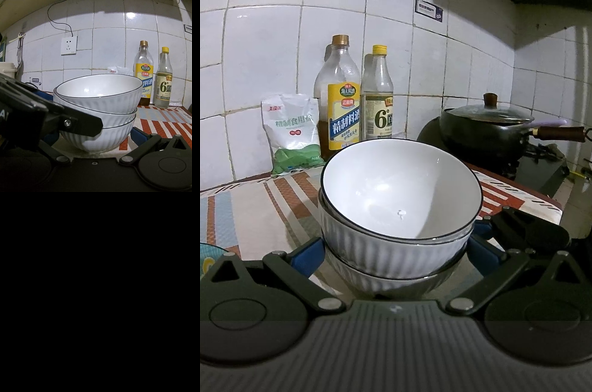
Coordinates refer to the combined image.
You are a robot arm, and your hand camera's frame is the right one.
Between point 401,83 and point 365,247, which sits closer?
point 365,247

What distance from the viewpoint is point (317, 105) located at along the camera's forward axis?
0.395 meters

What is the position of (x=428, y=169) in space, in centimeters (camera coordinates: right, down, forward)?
(3.0, -2.4, 20.4)

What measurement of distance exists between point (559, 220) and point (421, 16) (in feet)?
1.949

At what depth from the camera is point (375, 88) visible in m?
0.432

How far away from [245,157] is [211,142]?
78mm

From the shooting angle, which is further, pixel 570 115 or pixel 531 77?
pixel 531 77

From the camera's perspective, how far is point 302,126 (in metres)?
0.381

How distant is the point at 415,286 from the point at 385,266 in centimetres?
2.3

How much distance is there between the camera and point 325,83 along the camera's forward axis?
372 millimetres

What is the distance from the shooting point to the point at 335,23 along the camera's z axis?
35.1cm

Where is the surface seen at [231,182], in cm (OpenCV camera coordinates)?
(-31.8, -2.3, 35.1)

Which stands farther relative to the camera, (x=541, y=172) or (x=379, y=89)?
(x=541, y=172)

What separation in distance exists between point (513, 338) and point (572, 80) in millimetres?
1190

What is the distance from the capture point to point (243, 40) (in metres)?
0.255

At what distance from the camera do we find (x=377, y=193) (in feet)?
0.663

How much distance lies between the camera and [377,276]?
0.423ft
